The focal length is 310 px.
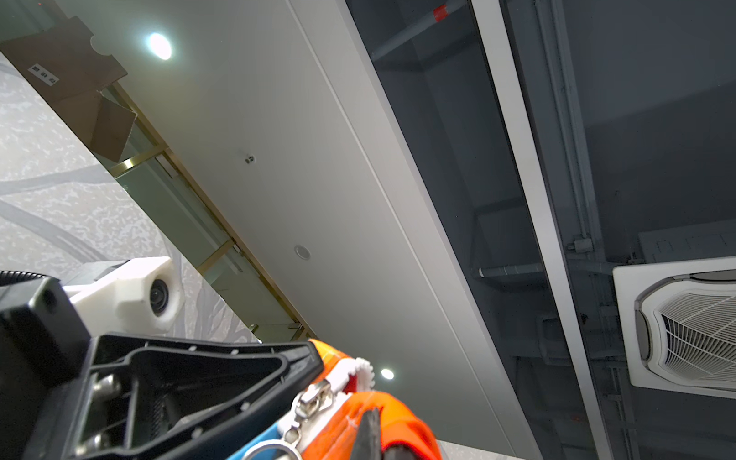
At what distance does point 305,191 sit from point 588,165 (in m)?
1.60

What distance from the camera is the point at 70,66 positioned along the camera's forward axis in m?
1.44

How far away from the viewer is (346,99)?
1.53 meters

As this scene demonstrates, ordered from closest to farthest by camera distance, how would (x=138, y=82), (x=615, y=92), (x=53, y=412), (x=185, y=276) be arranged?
1. (x=53, y=412)
2. (x=185, y=276)
3. (x=615, y=92)
4. (x=138, y=82)

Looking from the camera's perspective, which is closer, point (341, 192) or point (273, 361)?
point (273, 361)

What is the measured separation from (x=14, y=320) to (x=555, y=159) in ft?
6.44

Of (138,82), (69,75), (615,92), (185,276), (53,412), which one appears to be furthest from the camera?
(138,82)

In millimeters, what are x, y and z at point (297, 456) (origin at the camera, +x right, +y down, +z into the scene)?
(-23, 69, 98)

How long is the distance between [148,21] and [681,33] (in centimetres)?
275.6

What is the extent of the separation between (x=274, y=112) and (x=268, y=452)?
182.3 cm

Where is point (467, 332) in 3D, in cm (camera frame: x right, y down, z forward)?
(69.0, 67.0, 208.6)

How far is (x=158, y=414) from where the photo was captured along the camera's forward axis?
0.389 ft

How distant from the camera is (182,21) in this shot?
1660 millimetres

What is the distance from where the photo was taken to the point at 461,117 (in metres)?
2.21

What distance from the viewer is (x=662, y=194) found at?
195.1cm

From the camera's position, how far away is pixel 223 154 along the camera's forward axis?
2072mm

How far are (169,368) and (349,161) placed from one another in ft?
5.36

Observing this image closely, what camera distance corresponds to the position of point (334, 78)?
1.50 m

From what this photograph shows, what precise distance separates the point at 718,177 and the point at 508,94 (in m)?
1.67

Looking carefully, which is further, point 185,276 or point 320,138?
point 320,138

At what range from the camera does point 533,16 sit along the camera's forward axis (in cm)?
142.6

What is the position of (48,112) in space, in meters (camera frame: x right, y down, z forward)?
(-0.525, -0.179, 0.536)
